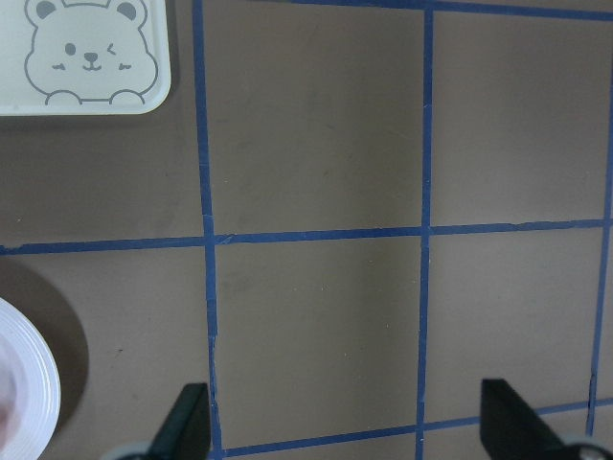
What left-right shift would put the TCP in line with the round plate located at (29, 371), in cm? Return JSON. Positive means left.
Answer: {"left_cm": 27.6}
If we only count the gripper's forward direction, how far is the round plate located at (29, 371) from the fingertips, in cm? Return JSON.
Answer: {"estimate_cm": 24.7}
